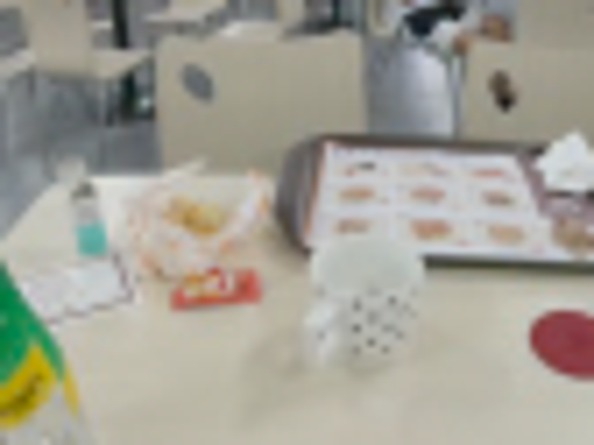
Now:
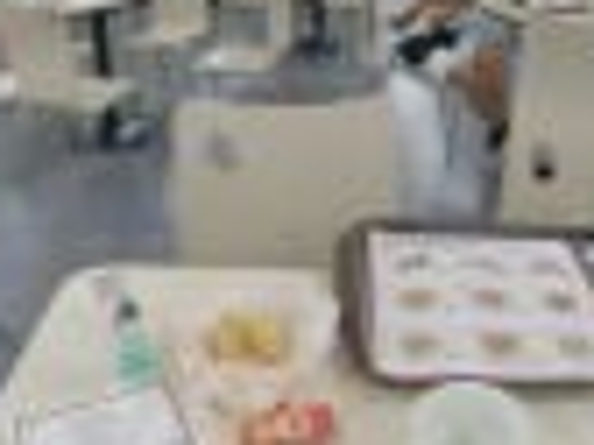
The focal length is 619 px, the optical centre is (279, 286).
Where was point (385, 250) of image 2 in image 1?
[336, 158]
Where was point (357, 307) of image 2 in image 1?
[296, 196]
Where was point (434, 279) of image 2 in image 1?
[378, 179]
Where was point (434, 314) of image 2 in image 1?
[371, 204]
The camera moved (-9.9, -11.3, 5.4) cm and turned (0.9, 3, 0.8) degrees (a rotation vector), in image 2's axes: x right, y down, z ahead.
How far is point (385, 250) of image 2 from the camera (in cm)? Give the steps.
In image 1: (336, 158)
Lens distortion: small
Without the rotation = (336, 158) rotated by (-0.9, -3, -0.8) degrees = (302, 168)
Parallax in x = 302 - 385 = -83 px
Pixels from centre = 302 - 279 = 23 px
Depth = (focal length * move right - pixels from centre * move ahead) / parallax = (619 * (-9.9) - 23 * 5.4) / (-83) = (-6128.1 - 124.2) / (-83) = -6252.3 / (-83) = 75.3 cm
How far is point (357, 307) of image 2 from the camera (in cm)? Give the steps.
In image 1: (296, 196)
Lens distortion: small
Without the rotation = (296, 196) rotated by (-0.9, -3, -0.8) degrees = (262, 206)
Parallax in y = 206 - 307 = -101 px
Pixels from centre = 206 - 286 = -80 px
Depth = (focal length * move down - pixels from centre * move ahead) / parallax = (619 * (-11.3) - (-80) * 5.4) / (-101) = (-6994.7 - (-432)) / (-101) = -6562.7 / (-101) = 65.0 cm
